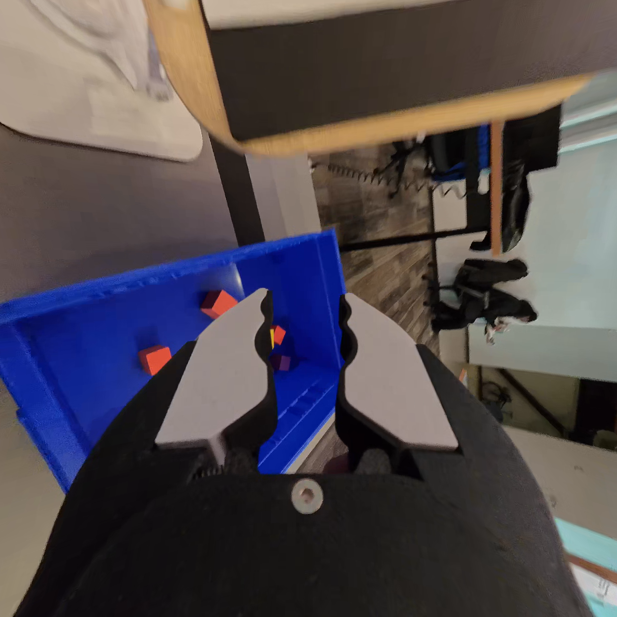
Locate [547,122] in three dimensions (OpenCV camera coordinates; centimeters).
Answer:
(103.8, -80.6, 117.1)

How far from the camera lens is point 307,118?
0.13 meters

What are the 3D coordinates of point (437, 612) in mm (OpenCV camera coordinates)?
(19, 44, 38)

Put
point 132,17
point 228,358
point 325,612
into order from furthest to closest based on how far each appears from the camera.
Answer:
1. point 132,17
2. point 228,358
3. point 325,612

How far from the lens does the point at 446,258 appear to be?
13.516 ft

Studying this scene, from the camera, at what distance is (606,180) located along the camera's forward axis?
2922mm

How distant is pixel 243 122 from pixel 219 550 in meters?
0.15

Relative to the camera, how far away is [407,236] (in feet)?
5.84

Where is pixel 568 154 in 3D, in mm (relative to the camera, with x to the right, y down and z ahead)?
(2898, -1715, 3007)

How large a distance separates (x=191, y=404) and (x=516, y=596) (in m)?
0.07

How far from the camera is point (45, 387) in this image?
164 mm

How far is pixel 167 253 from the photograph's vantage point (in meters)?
0.27

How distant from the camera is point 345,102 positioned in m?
0.13

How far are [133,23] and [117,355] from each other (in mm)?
291

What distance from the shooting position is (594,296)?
331.9 cm

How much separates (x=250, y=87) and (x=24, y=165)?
7.41 inches

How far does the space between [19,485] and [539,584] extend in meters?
0.30

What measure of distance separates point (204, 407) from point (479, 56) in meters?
0.20

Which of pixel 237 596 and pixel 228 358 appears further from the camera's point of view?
pixel 228 358

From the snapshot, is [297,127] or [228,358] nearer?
[228,358]

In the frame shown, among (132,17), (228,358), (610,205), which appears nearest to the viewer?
(228,358)

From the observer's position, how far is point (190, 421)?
0.07 m

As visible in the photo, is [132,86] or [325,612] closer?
[325,612]
